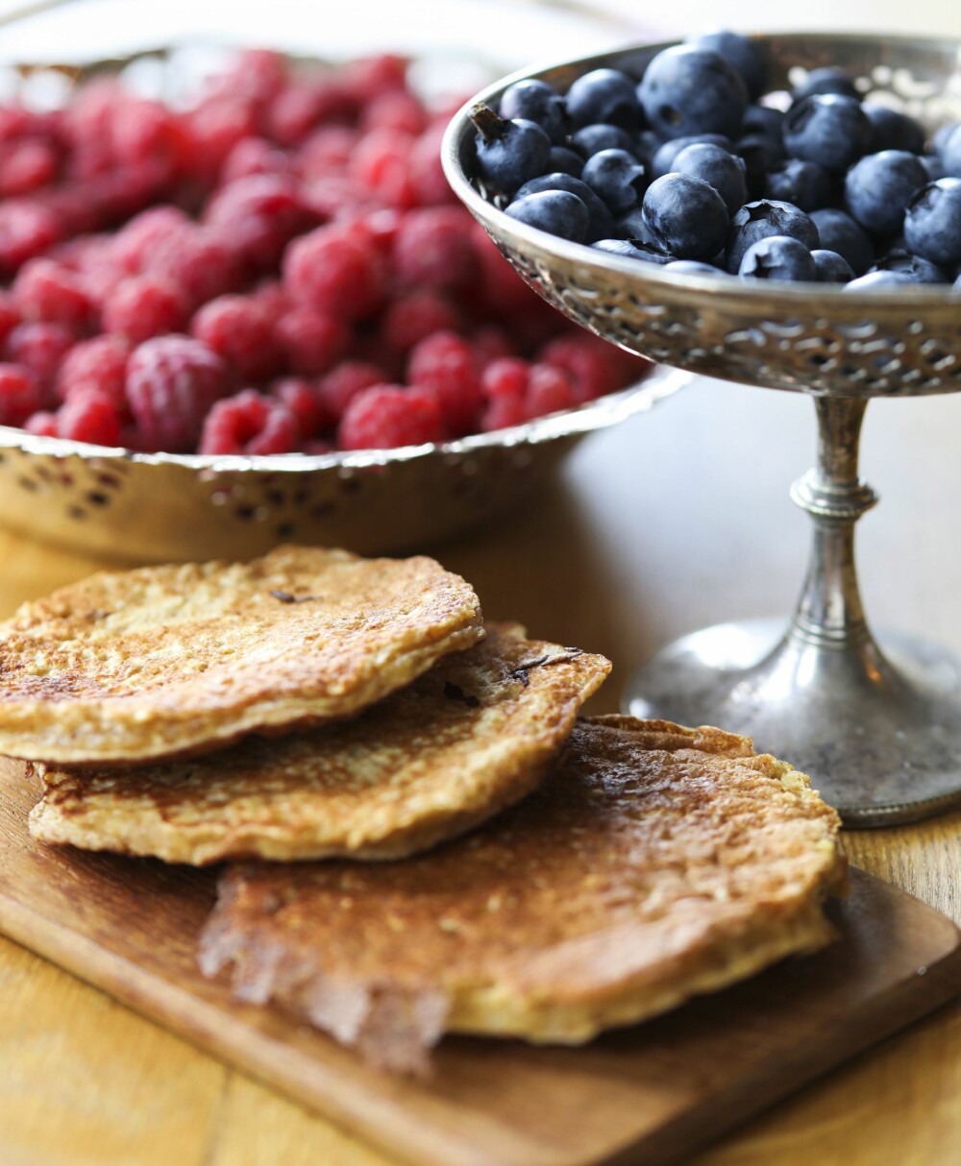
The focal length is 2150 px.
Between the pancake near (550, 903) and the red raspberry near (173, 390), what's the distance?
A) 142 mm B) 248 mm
A
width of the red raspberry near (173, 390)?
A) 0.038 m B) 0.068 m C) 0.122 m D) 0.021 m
D
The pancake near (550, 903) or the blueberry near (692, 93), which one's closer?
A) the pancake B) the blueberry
A
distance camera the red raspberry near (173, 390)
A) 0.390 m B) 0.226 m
A
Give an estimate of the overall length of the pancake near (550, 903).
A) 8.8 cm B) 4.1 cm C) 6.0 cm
A
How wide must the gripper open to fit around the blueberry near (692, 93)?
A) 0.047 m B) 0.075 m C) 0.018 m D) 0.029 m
C
